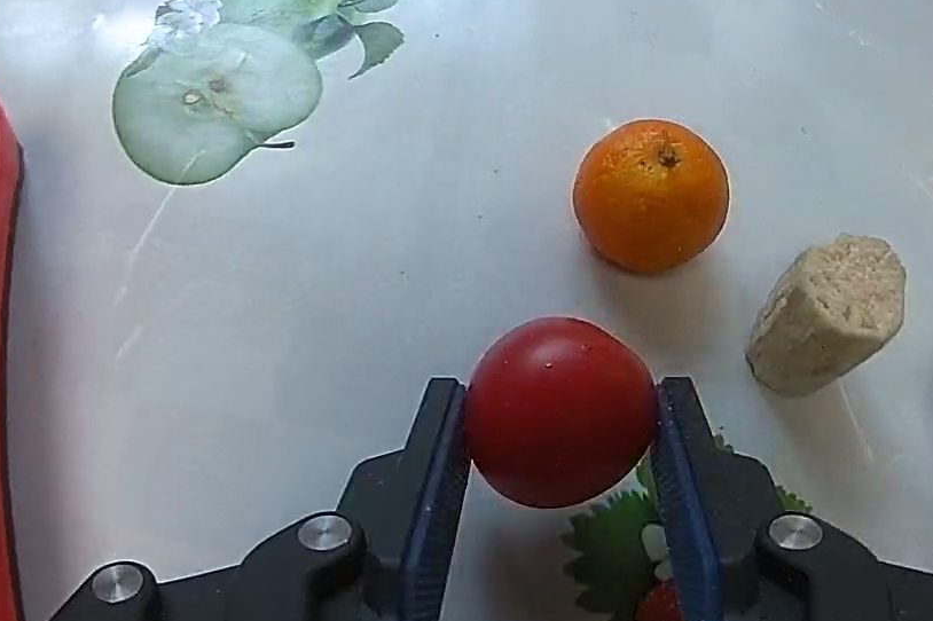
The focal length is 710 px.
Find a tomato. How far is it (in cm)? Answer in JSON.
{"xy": [557, 398], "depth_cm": 10.8}
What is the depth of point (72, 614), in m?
0.057
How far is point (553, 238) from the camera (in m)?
0.170
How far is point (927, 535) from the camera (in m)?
0.145
